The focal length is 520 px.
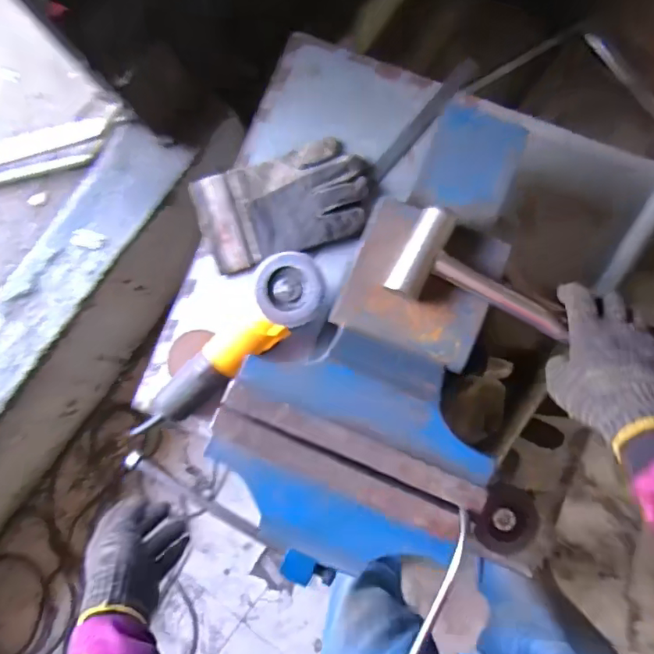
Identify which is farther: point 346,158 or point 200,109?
point 200,109

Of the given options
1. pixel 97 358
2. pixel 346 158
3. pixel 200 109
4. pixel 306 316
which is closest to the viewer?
pixel 306 316

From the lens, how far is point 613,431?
1.394 feet

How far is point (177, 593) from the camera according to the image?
1.24 meters

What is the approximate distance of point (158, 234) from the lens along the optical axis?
100.9 centimetres

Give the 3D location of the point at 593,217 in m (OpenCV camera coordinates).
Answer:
(0.387, -0.159, 0.749)

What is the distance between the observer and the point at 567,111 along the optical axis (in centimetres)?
123.7

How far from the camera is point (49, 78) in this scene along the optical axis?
1119mm

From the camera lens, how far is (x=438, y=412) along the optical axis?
18.86 inches

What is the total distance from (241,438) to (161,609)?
1.00 m

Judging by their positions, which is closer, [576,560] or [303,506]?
[303,506]

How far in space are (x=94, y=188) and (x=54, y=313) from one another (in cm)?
24.0

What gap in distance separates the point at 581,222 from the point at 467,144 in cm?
29.1

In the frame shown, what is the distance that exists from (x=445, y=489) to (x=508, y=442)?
0.26m

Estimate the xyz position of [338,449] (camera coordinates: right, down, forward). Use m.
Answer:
(0.010, 0.112, 0.469)

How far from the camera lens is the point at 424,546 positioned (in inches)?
18.86

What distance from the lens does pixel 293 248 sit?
73.2cm

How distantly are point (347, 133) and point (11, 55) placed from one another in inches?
33.36

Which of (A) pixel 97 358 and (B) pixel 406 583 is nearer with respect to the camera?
(A) pixel 97 358

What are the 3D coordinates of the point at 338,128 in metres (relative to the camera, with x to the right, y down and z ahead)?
(0.016, -0.289, 0.750)

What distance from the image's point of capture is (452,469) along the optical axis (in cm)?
46.3

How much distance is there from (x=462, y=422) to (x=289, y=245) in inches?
13.29

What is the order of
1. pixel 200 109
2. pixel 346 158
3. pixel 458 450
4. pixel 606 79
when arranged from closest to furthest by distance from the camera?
pixel 458 450, pixel 346 158, pixel 200 109, pixel 606 79
